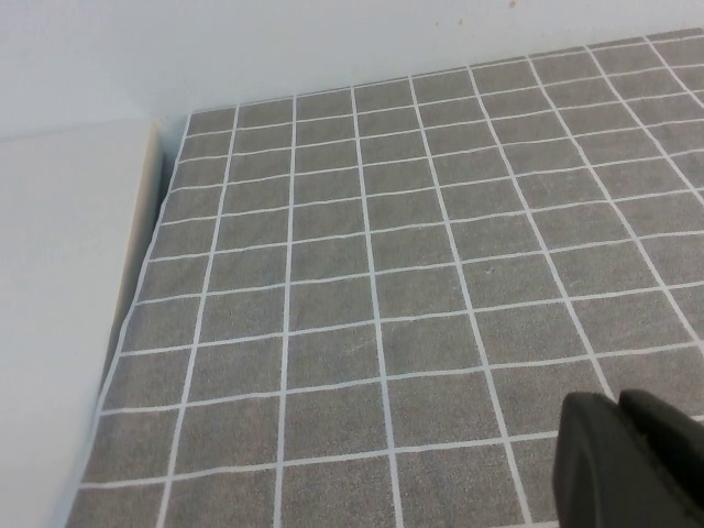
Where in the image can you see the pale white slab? x=67, y=286
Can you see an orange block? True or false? False
